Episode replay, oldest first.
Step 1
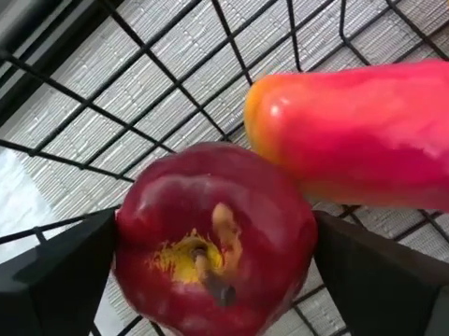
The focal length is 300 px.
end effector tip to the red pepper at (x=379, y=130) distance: 6.7 cm
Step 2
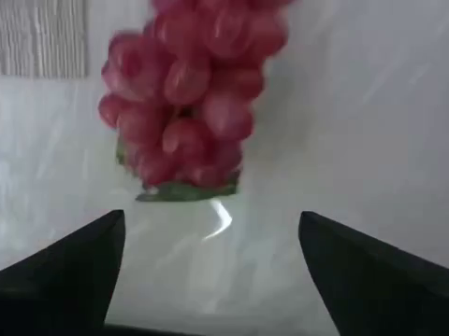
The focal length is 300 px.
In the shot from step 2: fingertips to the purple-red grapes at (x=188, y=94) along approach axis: 0.8 cm
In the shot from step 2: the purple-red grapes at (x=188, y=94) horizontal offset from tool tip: 0.9 cm to the left
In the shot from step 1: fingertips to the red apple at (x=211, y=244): 2.6 cm
